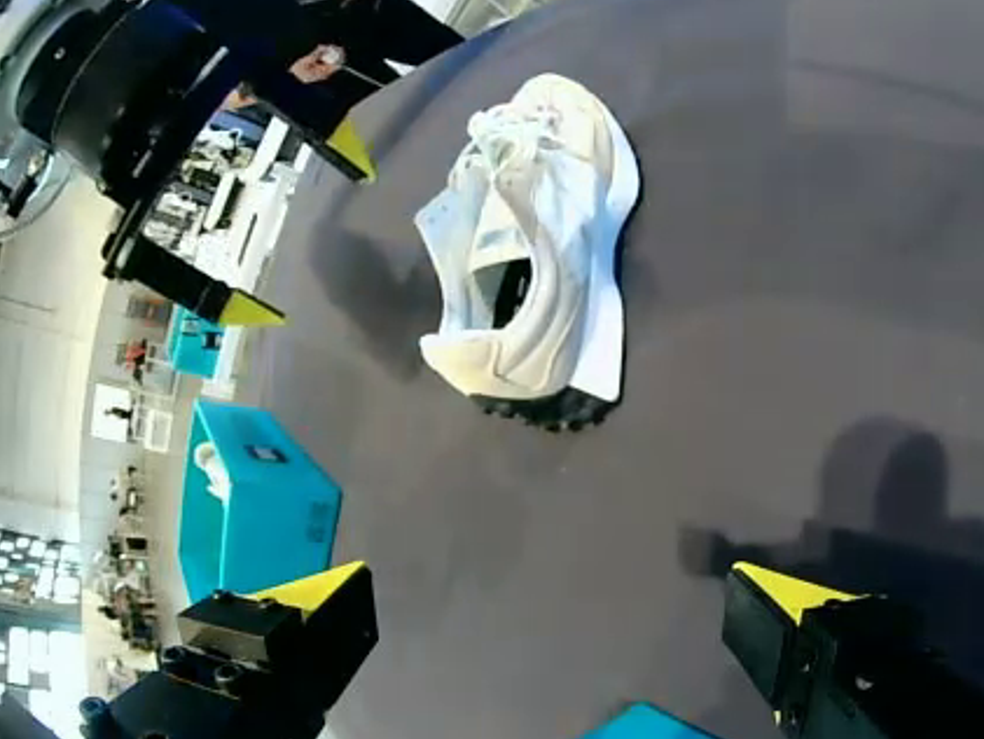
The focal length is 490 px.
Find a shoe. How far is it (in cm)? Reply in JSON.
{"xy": [536, 260], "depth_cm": 27.8}
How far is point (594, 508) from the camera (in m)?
0.315
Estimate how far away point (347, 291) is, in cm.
62.7
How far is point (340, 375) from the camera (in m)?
0.589
